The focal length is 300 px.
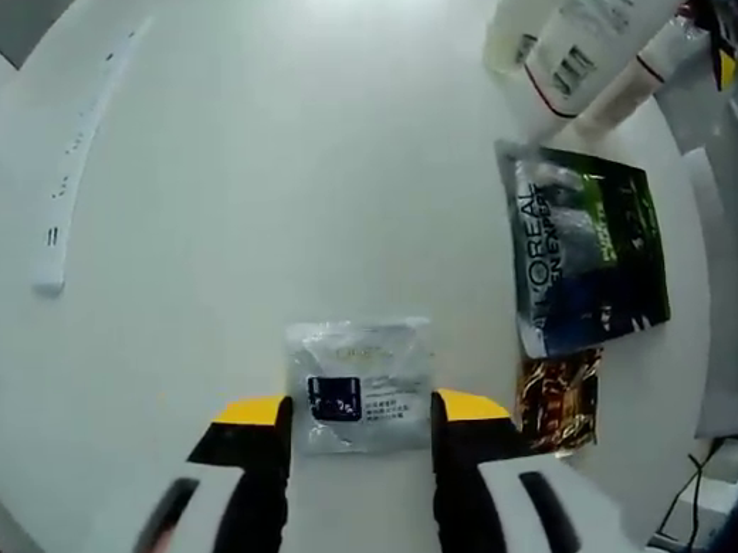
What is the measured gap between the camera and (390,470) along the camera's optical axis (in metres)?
0.123

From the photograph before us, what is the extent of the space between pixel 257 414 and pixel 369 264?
7.9 centimetres

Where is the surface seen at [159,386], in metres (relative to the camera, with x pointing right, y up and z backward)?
(-0.109, -0.060, -0.122)

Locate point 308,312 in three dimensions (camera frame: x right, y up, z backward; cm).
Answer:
(-2.7, -1.6, -13.1)

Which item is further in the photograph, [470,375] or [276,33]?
[276,33]

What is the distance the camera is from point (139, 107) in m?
0.143

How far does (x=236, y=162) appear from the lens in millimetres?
139

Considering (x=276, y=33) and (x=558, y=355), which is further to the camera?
(x=276, y=33)

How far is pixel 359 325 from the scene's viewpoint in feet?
0.430

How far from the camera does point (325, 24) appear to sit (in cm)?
15.6

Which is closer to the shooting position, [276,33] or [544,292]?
[544,292]

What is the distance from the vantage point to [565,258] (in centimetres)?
13.6

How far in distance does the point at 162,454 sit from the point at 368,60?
267 mm

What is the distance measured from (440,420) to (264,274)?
0.319 ft

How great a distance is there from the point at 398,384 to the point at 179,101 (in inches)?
8.46

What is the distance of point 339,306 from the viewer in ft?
0.432

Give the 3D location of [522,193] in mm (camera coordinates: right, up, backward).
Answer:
(83, 43, -141)

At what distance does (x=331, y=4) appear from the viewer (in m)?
0.160

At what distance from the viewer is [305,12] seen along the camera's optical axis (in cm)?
15.8

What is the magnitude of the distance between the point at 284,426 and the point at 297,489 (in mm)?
63
